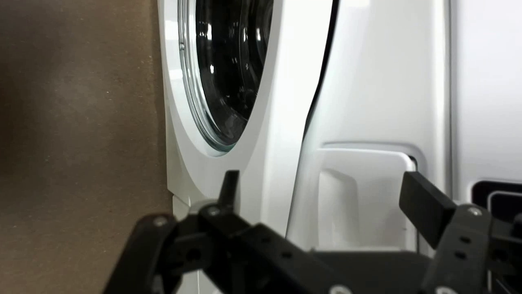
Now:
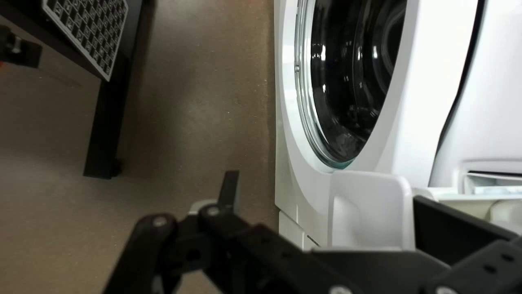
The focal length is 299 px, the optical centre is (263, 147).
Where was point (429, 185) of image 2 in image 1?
[300, 166]
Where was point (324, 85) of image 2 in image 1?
[211, 66]
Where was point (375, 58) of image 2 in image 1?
[259, 40]
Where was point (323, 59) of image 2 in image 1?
[209, 39]
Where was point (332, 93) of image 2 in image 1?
[219, 74]
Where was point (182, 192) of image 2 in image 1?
[53, 186]
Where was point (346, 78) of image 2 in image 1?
[234, 60]
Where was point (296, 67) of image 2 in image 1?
[180, 45]
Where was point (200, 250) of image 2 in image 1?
on the gripper
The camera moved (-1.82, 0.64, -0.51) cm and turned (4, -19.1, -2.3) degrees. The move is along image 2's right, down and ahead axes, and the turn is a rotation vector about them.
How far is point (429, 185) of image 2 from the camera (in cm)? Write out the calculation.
Same point in image 1: (300, 166)
Lens distortion: small
With the camera's turn undone = (300, 166) rotated by (-4, 19.1, 2.3) degrees = (409, 194)
Shift in x = 409 - 429 = -20 px
Pixels from centre = 409 - 263 = 146 px
Depth = (focal length · move right - pixels from centre · move ahead) / shift = (299 · (-1.82) - 146 · (-0.51)) / (-20) = (-544.18 - (-74.46)) / (-20) = -469.72 / (-20) = 23.5 cm
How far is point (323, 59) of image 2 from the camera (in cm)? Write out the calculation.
Same point in image 1: (209, 39)
Lens distortion: small
With the camera's turn undone = (209, 39) rotated by (-4, 19.1, 2.3) degrees = (314, 62)
Shift in x = 314 - 323 = -9 px, too small to triangulate
Depth ≈ 56.1 cm
